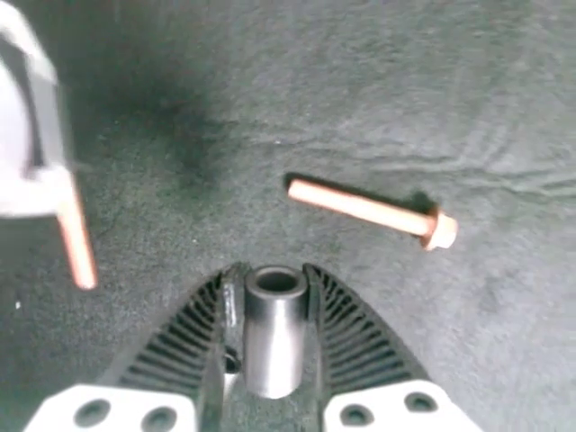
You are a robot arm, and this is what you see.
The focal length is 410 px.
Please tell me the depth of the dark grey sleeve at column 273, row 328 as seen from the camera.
120 millimeters
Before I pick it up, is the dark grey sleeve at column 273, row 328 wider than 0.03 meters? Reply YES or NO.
NO
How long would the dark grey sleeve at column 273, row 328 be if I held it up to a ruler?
42 millimeters
